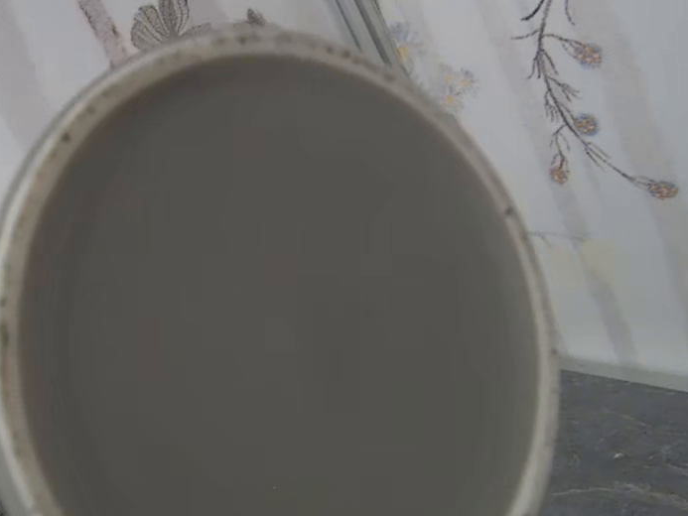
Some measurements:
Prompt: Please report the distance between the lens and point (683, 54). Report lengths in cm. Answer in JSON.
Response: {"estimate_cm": 62.4}

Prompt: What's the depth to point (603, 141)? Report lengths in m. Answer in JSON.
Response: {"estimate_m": 0.715}

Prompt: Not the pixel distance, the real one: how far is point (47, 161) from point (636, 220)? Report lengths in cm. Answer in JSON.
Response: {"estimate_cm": 72.7}

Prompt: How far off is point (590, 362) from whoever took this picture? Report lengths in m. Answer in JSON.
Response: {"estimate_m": 0.865}

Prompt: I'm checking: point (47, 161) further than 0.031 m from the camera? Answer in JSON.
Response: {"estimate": true}

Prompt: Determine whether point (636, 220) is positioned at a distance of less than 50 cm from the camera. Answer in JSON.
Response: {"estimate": false}

